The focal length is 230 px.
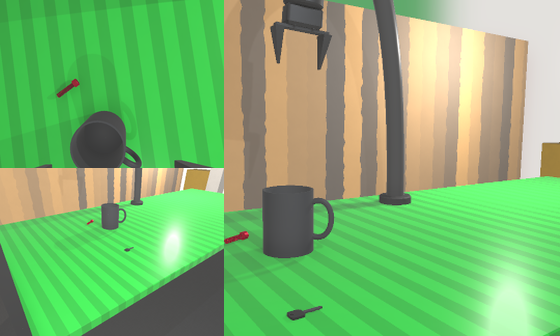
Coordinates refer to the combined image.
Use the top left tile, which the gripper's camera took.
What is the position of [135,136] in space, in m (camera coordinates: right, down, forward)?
(0.047, 0.104, 0.464)

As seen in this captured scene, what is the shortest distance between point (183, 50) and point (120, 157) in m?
0.24

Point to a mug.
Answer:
(102, 145)

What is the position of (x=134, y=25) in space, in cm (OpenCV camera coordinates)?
(4.4, -11.7, 45.9)

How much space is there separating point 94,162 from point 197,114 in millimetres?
216

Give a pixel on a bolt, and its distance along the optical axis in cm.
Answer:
[68,87], 45.8 cm

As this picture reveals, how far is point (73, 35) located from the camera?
0.47m

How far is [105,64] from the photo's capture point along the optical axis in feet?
1.52

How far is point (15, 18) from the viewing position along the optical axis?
474mm

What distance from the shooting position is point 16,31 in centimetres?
47.4

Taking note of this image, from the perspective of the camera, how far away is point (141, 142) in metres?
0.46

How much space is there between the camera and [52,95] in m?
0.47

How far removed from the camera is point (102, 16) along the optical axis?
46.2cm

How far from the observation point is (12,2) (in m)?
0.47

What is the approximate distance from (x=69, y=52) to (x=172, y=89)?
22.1 centimetres

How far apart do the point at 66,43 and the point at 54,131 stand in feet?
0.59
